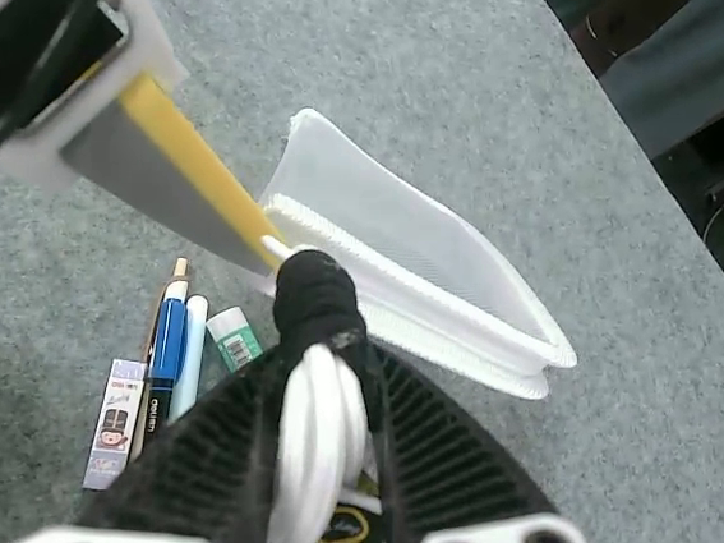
point 231,276 depth from viewpoint ... 12.8 inches
distance from point 591,366 to point 575,99 ... 8.5 inches
point 507,541 z distance from camera ... 3.0 inches
depth at point 538,466 ... 13.9 inches
distance between point 231,459 and point 231,276 ... 9.3 inches
Euclidean point 507,541–point 538,466 ... 11.9 inches
depth at point 591,366 ... 15.3 inches
point 231,459 or point 135,233 farther away ... point 135,233
